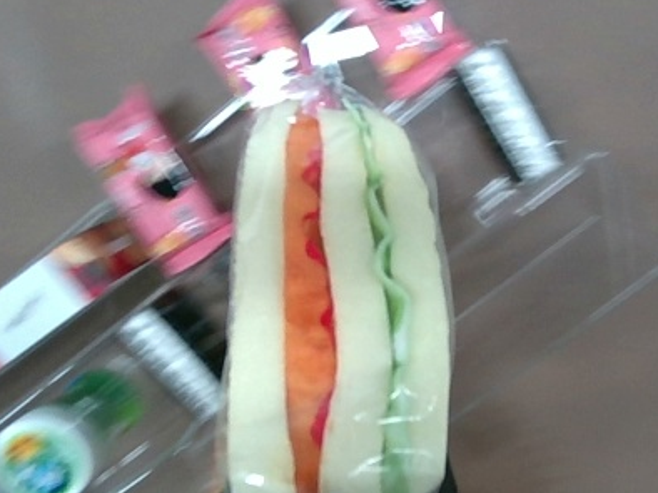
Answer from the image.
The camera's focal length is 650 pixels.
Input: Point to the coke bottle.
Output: no coke bottle visible
